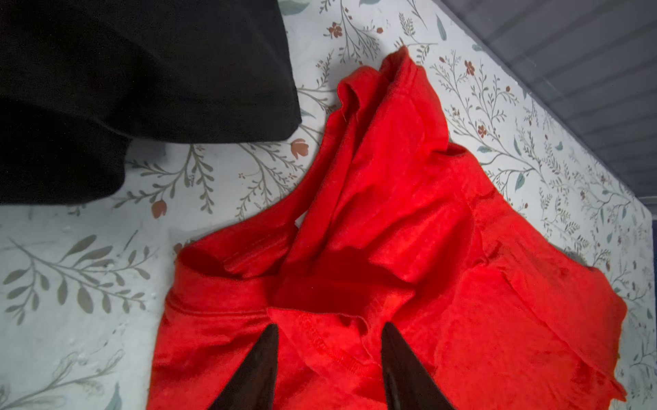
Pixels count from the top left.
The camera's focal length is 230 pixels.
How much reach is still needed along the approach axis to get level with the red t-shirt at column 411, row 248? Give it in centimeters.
Approx. 10.8 cm.
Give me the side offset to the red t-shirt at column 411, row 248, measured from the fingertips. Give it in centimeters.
Around 7.7 cm to the right.
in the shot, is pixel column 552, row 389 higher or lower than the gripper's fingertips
In the shot, pixel column 552, row 389 appears lower than the gripper's fingertips.
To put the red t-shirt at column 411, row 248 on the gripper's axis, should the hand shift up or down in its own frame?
It's down in the gripper's frame.
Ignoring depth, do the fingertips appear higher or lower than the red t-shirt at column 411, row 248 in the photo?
In the photo, the fingertips appear lower than the red t-shirt at column 411, row 248.
